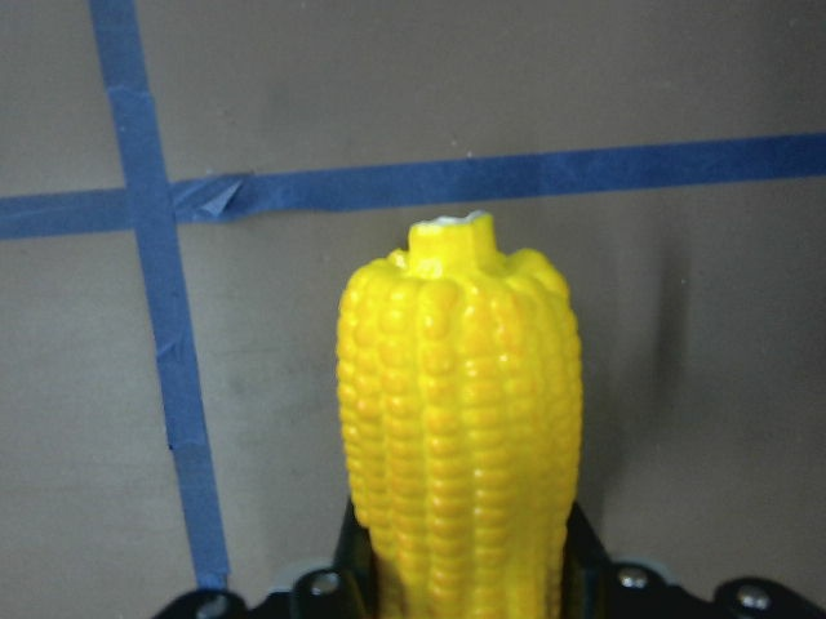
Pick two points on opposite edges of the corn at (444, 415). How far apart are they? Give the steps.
Physical size ≈ 4.8 cm
Edge pixels: (341, 415), (580, 415)
Size in the image = 580 - 341 = 239 px
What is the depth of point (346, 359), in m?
0.12
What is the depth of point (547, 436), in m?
0.11
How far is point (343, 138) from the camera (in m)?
0.14
